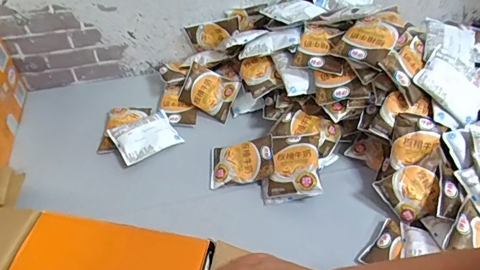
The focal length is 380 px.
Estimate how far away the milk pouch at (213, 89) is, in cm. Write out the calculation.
Edge pixels: (228, 65), (207, 114)
Physical size ≈ 12.1 cm
Size in pixels = √((228 − 207)² + (114 − 65)²) = 53 px
Distance = focal length × physical size ÷ size in pixels = 380 × 12.1 ÷ 53 = 86.8 cm
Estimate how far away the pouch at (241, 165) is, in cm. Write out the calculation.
Edge pixels: (210, 171), (272, 155)
Physical size ≈ 12.5 cm
Size in pixels = √((272 − 210)² + (171 − 155)²) = 64 px
Distance = focal length × physical size ÷ size in pixels = 380 × 12.5 ÷ 64 = 74.2 cm
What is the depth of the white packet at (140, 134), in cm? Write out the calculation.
Edge pixels: (116, 148), (171, 125)
Physical size ≈ 12.6 cm
Size in pixels = √((171 − 116)² + (148 − 125)²) = 60 px
Distance = focal length × physical size ÷ size in pixels = 380 × 12.6 ÷ 60 = 79.8 cm
